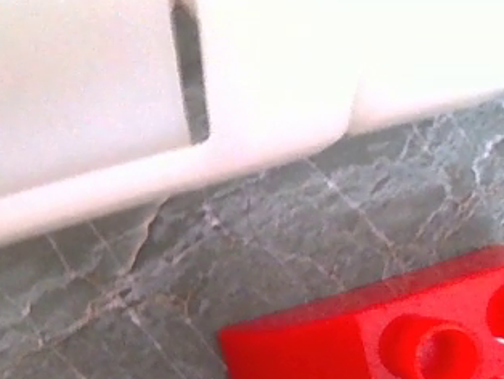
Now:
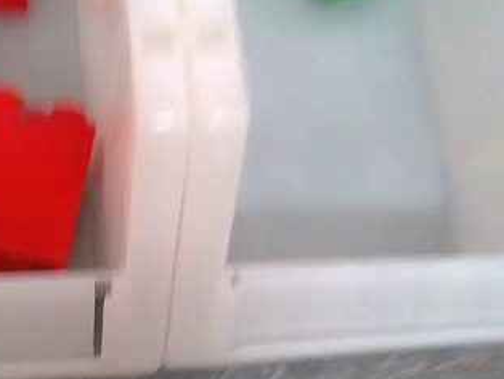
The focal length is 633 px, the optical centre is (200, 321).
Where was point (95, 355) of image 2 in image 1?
[195, 138]
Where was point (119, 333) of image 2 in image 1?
[248, 61]
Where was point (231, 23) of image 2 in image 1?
out of view
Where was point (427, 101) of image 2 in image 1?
out of view
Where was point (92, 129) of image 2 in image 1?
out of view
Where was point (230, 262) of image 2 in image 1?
out of view
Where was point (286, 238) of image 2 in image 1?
out of view
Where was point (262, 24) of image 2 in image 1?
out of view
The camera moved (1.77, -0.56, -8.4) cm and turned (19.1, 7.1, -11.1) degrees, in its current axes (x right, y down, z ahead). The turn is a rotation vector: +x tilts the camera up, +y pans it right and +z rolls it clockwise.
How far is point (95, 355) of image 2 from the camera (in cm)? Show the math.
Match in image 1: (195, 138)
Lens distortion: small
With the camera's turn undone = (195, 138) rotated by (-19.1, -7.1, 11.1) degrees = (132, 347)
Parallax in x = 132 − 95 = 37 px
Pixels from centre = 132 − 200 = -68 px
Depth = (focal length × move right − pixels from centre × move ahead) / parallax = (633 × 1.77 − (-68) × (-8.4)) / 37 = (1120.41 − 571.2) / 37 = 549.21 / 37 = 14.8 cm
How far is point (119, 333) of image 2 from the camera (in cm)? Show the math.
Match in image 1: (248, 61)
Lens distortion: small
With the camera's turn undone = (248, 61) rotated by (-19.1, -7.1, 11.1) degrees = (194, 290)
Parallax in x = 194 − 119 = 75 px
Pixels from centre = 194 − 200 = -6 px
Depth = (focal length × move right − pixels from centre × move ahead) / parallax = (633 × 1.77 − (-6) × (-8.4)) / 75 = (1120.41 − 50.4) / 75 = 1070.01 / 75 = 14.3 cm
